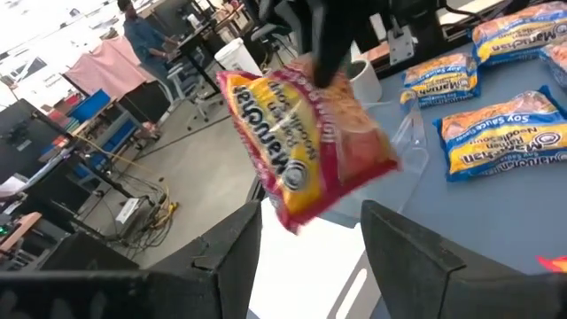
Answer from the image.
[request] How far away is the blue-and-yellow Maruchan packet at pixel (505, 136) from the hand's fingertips?
[reply] I estimate 33.8 cm.
